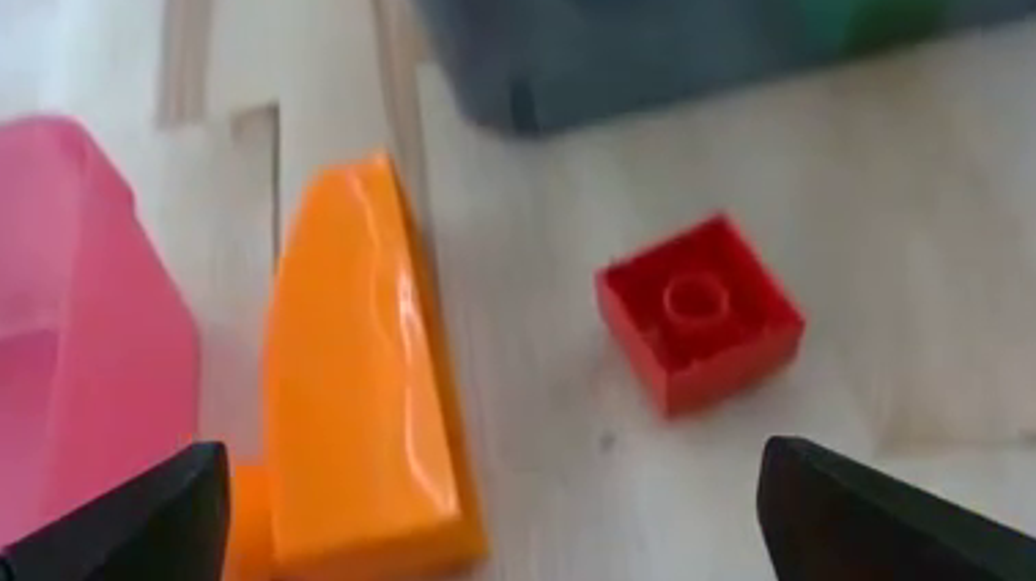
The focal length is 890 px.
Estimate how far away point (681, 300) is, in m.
0.190
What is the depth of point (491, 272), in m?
0.228
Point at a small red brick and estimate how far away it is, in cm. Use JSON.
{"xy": [700, 313], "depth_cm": 18.9}
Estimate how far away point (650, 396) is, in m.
0.199
